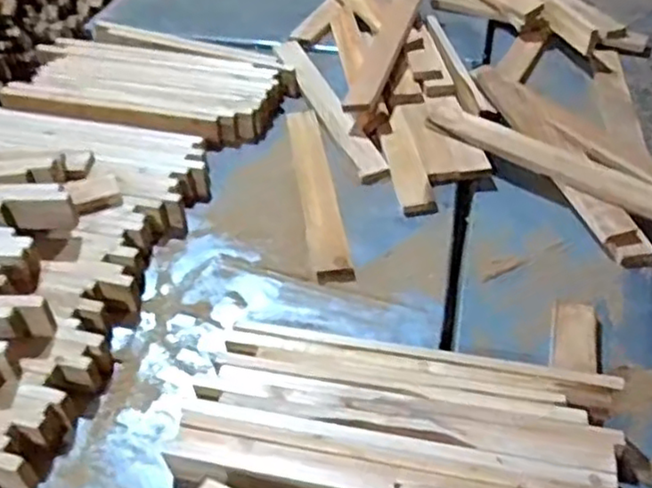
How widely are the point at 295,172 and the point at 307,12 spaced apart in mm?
625

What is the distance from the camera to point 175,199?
1121mm

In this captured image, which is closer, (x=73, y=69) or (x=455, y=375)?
(x=455, y=375)

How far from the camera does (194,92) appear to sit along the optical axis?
133.8 cm

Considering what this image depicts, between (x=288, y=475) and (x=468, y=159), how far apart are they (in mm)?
680

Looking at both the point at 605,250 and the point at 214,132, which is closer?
the point at 605,250

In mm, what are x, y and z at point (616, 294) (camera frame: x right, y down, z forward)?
(443, 77, 1028)

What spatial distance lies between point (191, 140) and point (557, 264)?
0.677 m

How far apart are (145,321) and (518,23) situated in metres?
1.100

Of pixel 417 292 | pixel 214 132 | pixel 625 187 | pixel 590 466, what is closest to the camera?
pixel 590 466

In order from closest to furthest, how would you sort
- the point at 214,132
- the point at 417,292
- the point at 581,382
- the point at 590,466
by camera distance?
the point at 590,466 → the point at 581,382 → the point at 417,292 → the point at 214,132

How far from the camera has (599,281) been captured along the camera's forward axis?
1.038 m

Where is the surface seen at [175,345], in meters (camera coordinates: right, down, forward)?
(-0.215, 0.145, 0.968)

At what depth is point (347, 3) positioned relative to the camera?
1629 millimetres

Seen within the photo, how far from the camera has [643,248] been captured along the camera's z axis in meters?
1.089

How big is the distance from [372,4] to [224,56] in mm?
382

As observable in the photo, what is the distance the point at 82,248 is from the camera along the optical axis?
1.023 metres

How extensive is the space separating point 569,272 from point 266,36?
37.57 inches

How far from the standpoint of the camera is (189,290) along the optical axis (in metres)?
1.040

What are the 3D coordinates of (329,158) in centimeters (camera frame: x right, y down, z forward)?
(0.6, -15.5, 123.2)

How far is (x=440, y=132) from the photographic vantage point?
127.4cm

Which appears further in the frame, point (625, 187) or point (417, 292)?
point (625, 187)

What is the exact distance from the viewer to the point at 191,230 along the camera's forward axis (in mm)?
1144
